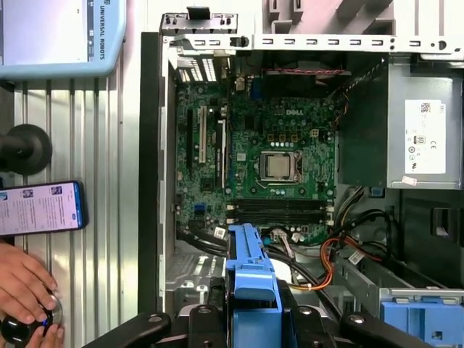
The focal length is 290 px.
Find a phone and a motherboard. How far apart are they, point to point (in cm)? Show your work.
Phone: at (44, 206), depth ~ 45.4 cm
Motherboard: at (255, 155), depth ~ 44.2 cm
Difference in the image plane ~ 34.5 cm
Depth difference = 45.4 - 44.2 = 1.2 cm
Straight-line distance = sqrt(difference in the image plane**2 + depth difference**2) = sqrt(34.5**2 + 1.2**2) = 34.5 cm
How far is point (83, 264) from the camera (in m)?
0.467
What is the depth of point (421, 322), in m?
0.289
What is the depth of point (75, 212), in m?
0.451
